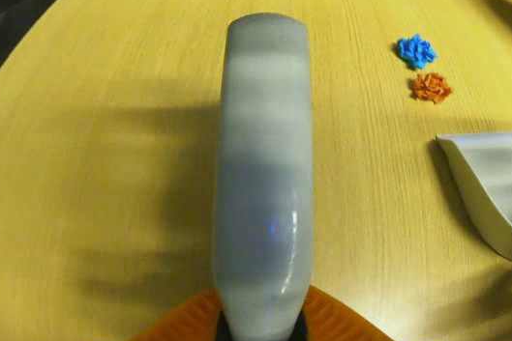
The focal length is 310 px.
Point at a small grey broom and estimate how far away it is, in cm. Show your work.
Pixel: (263, 160)
Edges: (212, 250), (313, 252)
Apparent size = √((313 - 212)² + (252 - 250)²) = 101 px
Real size ≈ 3.6 cm
Distance from the camera = focal length · real size / apparent size = 310 · 3.6 / 101 = 11.0 cm
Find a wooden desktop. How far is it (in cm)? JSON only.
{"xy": [79, 141], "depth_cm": 23.7}
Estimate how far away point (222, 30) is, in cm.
31.0
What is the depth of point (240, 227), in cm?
10.1
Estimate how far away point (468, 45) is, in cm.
32.3
